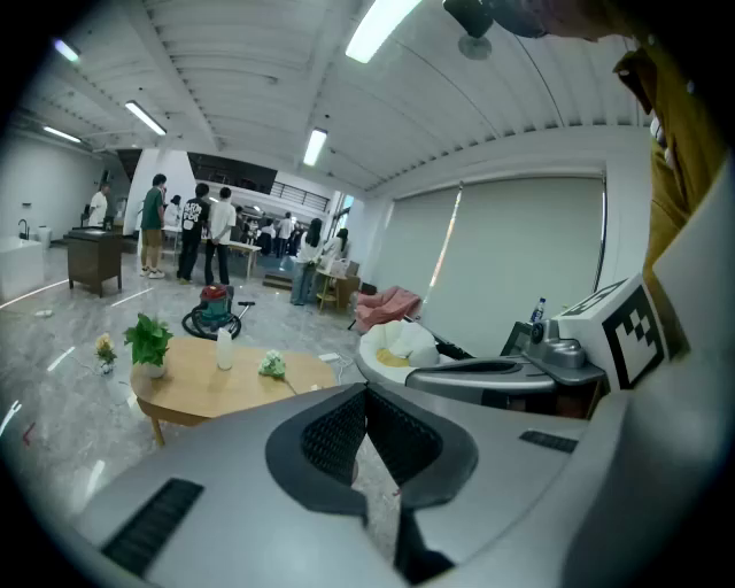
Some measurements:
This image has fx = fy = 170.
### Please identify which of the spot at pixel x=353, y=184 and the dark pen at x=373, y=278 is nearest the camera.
Not found.

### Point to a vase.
x=223, y=347

